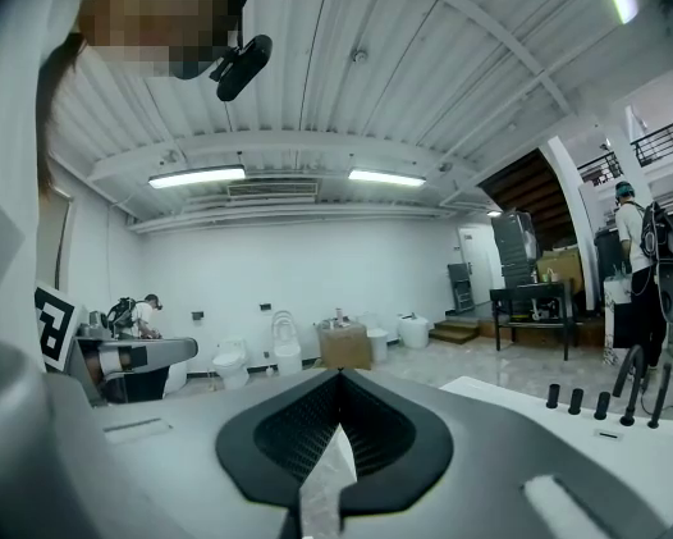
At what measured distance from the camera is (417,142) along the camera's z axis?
2125mm

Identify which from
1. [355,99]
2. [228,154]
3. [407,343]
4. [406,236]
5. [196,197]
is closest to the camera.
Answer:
[355,99]

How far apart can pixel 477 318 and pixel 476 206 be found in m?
2.461

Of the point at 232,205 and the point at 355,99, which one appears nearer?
the point at 355,99

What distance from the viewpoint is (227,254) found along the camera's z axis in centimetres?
291.3

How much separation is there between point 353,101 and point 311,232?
2133mm

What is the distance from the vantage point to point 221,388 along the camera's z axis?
6.995ft

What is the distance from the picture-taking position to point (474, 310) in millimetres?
3616

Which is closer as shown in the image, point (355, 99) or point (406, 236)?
point (355, 99)

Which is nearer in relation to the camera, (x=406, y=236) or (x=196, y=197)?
(x=196, y=197)

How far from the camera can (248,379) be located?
2460 mm

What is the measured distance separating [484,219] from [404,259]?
331.7 cm

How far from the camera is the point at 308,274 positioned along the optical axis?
318.7 centimetres

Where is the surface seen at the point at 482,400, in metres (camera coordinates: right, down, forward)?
(0.656, 0.586, 0.631)

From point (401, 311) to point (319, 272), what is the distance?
1711 millimetres

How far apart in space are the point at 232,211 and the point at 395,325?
3336mm

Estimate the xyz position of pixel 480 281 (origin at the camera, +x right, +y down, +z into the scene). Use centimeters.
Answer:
(363.7, 27.3, 417.6)

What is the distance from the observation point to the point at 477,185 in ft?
9.306

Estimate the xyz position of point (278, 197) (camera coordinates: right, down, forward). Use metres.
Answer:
(-0.854, -1.050, 2.691)

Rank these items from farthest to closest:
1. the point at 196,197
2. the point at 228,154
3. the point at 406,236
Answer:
the point at 406,236, the point at 196,197, the point at 228,154

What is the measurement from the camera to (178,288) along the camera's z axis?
8.597 feet

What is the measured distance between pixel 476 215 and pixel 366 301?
4191 mm

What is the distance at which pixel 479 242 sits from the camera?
4.416 meters
